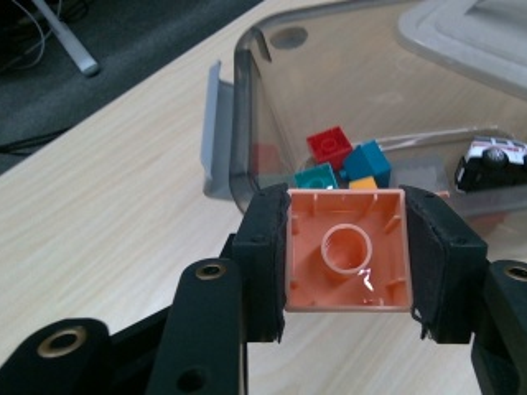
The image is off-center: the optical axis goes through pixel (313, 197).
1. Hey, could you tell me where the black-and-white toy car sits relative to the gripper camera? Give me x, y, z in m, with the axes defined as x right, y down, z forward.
(0.138, -0.026, 0.254)
